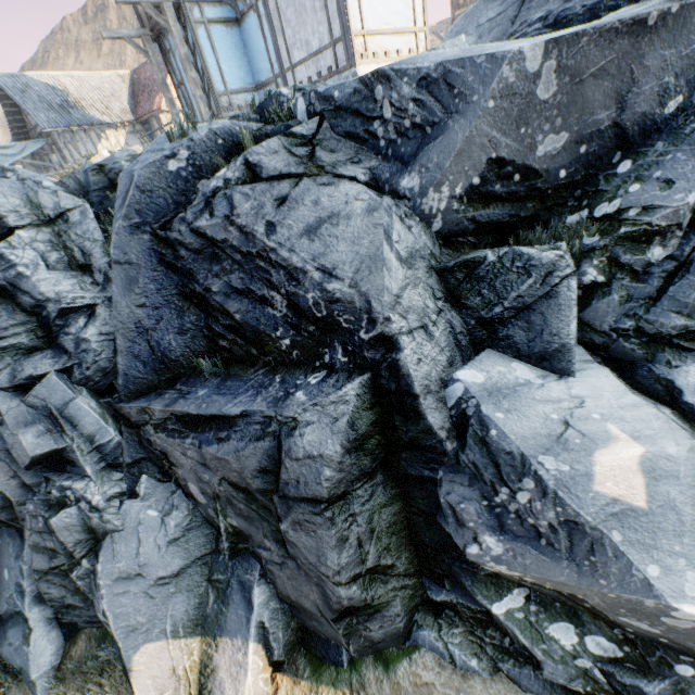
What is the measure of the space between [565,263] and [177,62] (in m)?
14.3

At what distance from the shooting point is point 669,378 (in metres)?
5.01

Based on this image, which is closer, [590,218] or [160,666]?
[590,218]

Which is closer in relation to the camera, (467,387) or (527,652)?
(467,387)

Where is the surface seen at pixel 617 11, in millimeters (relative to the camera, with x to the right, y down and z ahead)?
(3652, -4549, 4703)

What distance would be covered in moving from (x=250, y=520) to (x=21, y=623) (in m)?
5.16

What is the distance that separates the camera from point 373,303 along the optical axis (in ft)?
14.1

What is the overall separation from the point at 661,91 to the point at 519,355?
139 inches

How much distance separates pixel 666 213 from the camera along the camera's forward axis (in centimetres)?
423

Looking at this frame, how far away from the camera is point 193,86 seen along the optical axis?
35.6 feet

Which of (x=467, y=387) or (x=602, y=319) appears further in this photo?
(x=602, y=319)

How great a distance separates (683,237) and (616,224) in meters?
0.93

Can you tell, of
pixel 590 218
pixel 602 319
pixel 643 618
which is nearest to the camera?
pixel 643 618

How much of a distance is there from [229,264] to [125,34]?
1240 centimetres

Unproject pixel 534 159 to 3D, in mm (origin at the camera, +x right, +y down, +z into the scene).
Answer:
(2422, -2436, 4492)

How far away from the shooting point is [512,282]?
183 inches

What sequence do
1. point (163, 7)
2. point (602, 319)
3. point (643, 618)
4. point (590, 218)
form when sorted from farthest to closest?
point (163, 7) → point (602, 319) → point (590, 218) → point (643, 618)

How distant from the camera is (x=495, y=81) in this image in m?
3.94

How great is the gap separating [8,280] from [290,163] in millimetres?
5053

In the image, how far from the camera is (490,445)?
4.11 m

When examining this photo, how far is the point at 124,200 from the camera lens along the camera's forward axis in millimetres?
5531

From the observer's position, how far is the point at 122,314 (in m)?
5.73

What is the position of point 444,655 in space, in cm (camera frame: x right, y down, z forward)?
(155, 491, 555)
